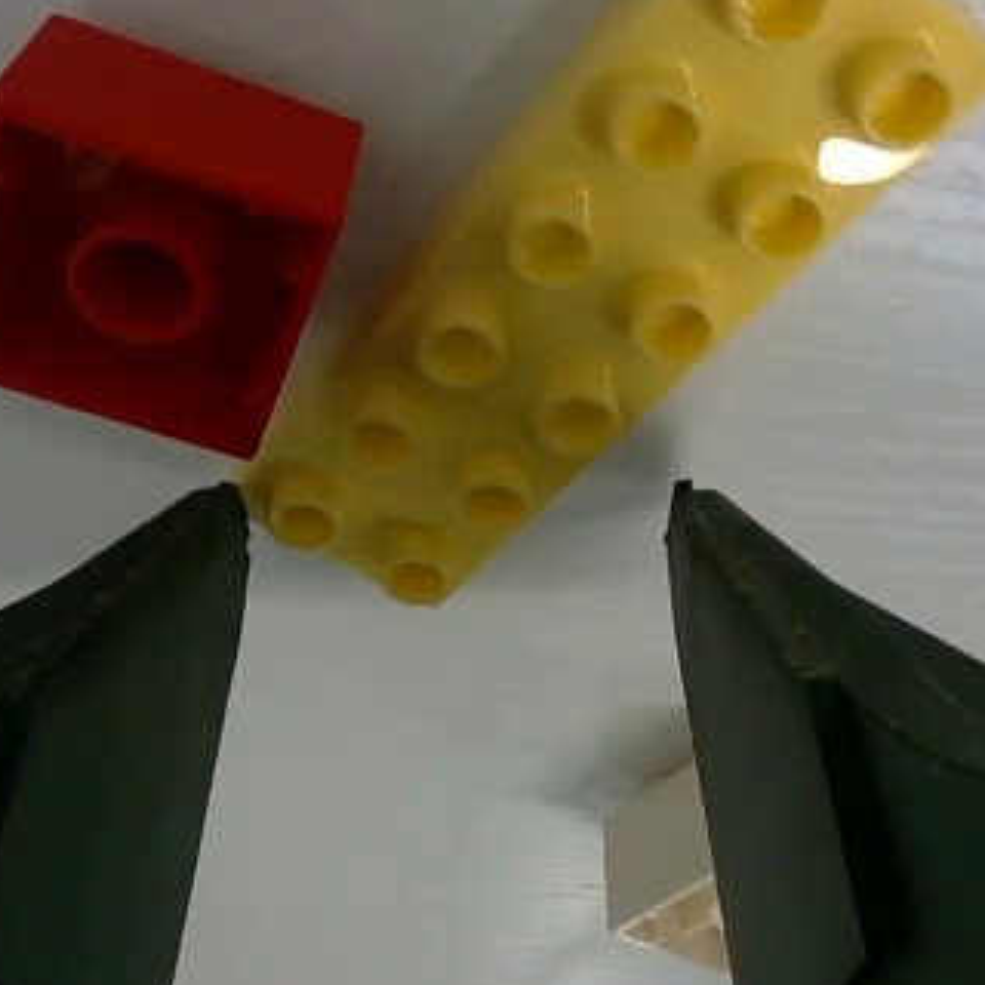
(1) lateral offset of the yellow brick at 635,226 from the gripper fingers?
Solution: 1.9 centimeters right.
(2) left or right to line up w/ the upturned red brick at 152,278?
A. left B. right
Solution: A
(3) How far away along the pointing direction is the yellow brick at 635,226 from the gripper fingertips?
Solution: 0.5 centimeters.
